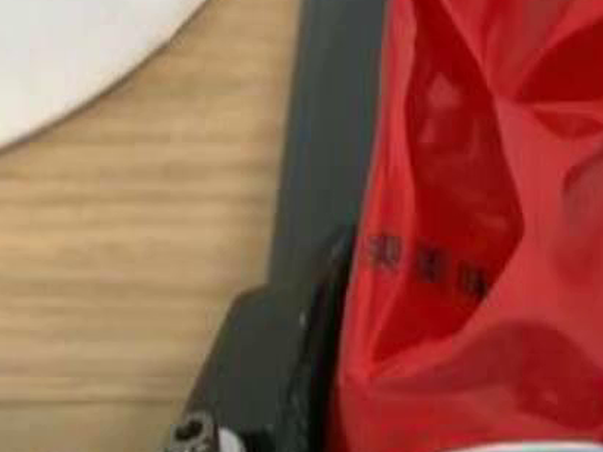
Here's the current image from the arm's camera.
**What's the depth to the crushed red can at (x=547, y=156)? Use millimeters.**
93 millimetres.

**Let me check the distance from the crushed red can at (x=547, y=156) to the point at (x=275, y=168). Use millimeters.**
78 millimetres.

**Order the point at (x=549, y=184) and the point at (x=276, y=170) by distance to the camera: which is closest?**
The point at (x=549, y=184).

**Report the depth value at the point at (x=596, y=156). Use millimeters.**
91 millimetres.

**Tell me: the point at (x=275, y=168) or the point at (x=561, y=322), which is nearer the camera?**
The point at (x=561, y=322).

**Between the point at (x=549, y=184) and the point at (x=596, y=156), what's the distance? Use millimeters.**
7 millimetres.

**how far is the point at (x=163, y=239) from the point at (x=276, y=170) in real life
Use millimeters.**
26 millimetres.

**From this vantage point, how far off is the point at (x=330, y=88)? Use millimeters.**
170 millimetres.

